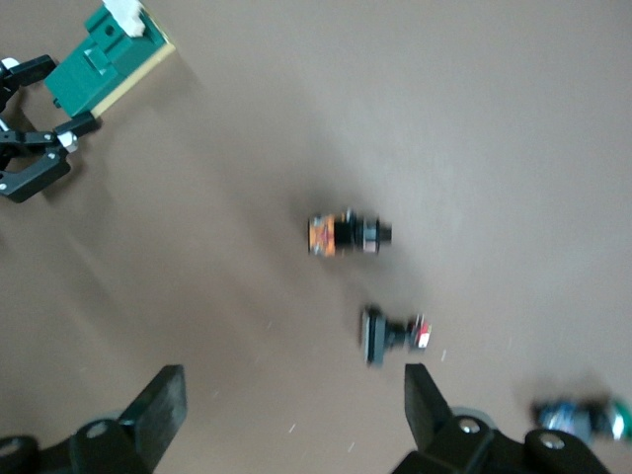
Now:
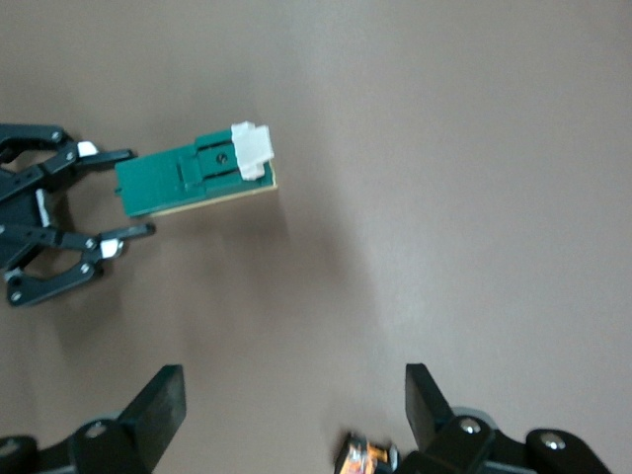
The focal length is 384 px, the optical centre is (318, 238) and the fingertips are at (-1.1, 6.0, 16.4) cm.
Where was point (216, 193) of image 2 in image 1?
[123, 64]
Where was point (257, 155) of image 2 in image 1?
[128, 8]
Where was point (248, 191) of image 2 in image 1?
[151, 58]
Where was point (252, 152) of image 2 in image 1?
[124, 9]
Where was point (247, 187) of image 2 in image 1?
[145, 50]
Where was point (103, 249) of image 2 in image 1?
[61, 140]
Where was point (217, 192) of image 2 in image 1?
[122, 62]
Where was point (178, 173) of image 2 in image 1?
[89, 64]
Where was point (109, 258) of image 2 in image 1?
[71, 151]
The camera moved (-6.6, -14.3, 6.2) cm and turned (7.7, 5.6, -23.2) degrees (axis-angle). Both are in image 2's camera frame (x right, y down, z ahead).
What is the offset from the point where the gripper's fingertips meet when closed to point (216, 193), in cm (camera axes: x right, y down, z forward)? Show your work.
Match in image 1: (123, 64)
Lens distortion: small
Without the rotation = (123, 64) rotated by (-7.7, -5.6, 23.2) degrees = (163, 48)
Parallax in y = 48 − 193 = -145 px
Pixels from centre = 48 − 238 = -190 px
Depth = (focal length × move down − pixels from centre × move ahead) ÷ parallax = (384 × (-14.3) − (-190) × 6.2) ÷ (-145) = (-5491.2 − (-1178)) ÷ (-145) = -4313.2 ÷ (-145) = 29.7 cm
Right of the camera = (x − centre x) × depth ÷ focal length = (216 − 318) × 29.7 ÷ 384 = -7.9 cm
Down from the camera = (y − centre y) × depth ÷ focal length = (193 − 238) × 29.7 ÷ 384 = -3.5 cm
Offset = (right, down, depth) − fingertips = (-7.9, -3.5, 29.7) − (-1.1, 6.0, 16.4) = (-6.8, -9.5, 13.3) cm
Between the fingers? no
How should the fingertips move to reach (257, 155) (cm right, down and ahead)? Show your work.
Match in image 1: (128, 8)
Lens distortion: small
Without the rotation = (128, 8) rotated by (-7.7, -5.6, 23.2) degrees = (192, 5)
Parallax in y = 5 − 155 = -150 px
Pixels from centre = 5 − 238 = -233 px
Depth = (focal length × move down − pixels from centre × move ahead) ÷ parallax = (384 × (-14.3) − (-233) × 6.2) ÷ (-150) = (-5491.2 − (-1444.6)) ÷ (-150) = -4046.6 ÷ (-150) = 27.0 cm
Right of the camera = (x − centre x) × depth ÷ focal length = (257 − 318) × 27.0 ÷ 384 = -4.3 cm
Down from the camera = (y − centre y) × depth ÷ focal length = (155 − 238) × 27.0 ÷ 384 = -5.8 cm
Offset = (right, down, depth) − fingertips = (-4.3, -5.8, 27.0) − (-1.1, 6.0, 16.4) = (-3.2, -11.8, 10.6) cm
Between the fingers? no
